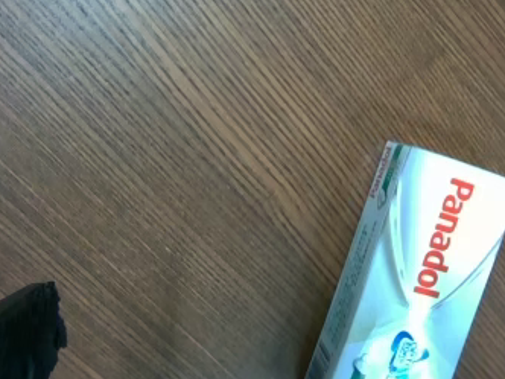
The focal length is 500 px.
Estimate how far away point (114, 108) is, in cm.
18.9
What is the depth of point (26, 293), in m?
0.086
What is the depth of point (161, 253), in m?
0.196
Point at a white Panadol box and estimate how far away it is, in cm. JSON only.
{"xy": [440, 201], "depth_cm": 19.0}
